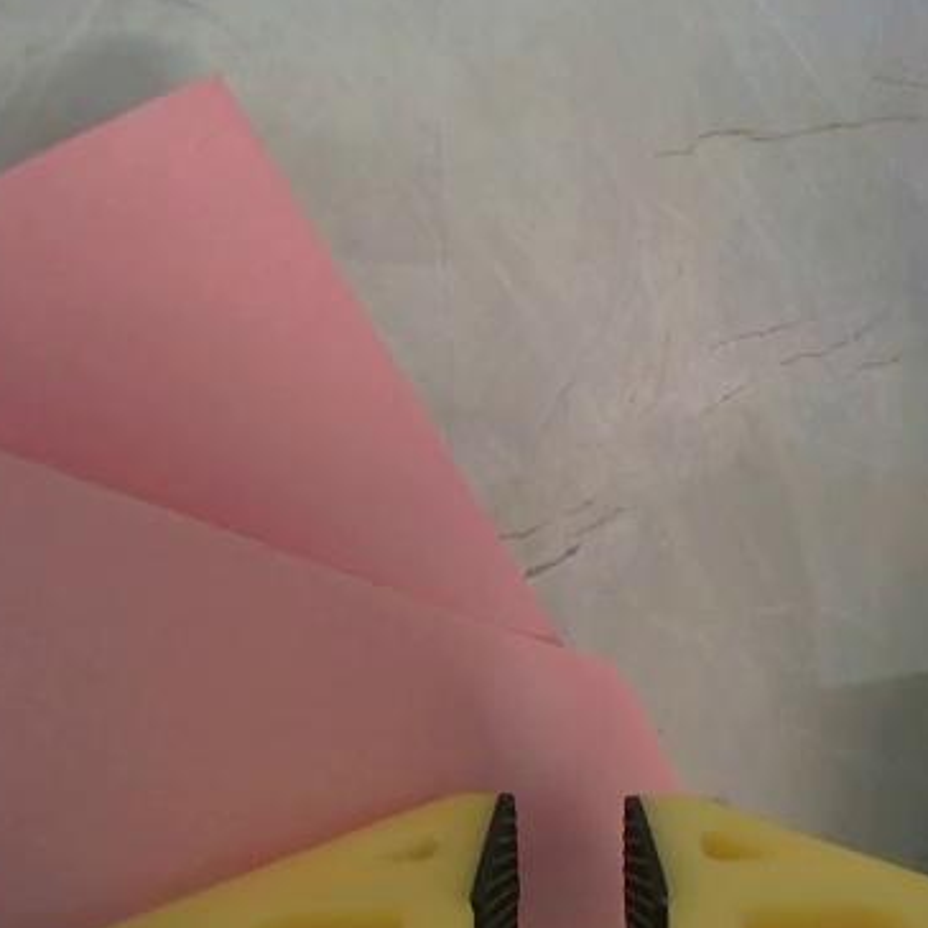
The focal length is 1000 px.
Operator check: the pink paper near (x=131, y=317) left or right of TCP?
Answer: Left, as far as I can tell.
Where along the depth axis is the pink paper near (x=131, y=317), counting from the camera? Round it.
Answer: It's 8 cm away.
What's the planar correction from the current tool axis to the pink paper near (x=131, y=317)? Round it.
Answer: Go 3 cm left and 5 cm up.
